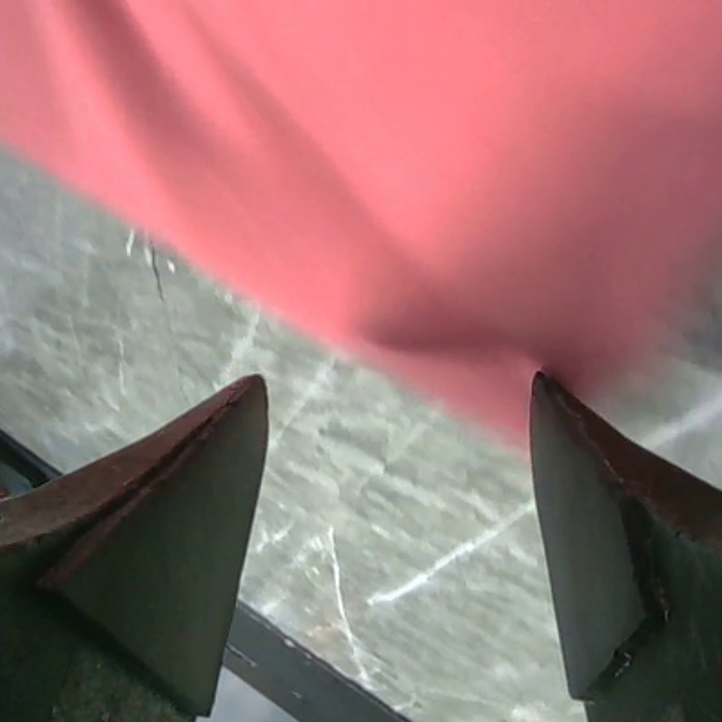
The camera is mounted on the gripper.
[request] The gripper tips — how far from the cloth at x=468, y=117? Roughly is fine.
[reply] 57 mm
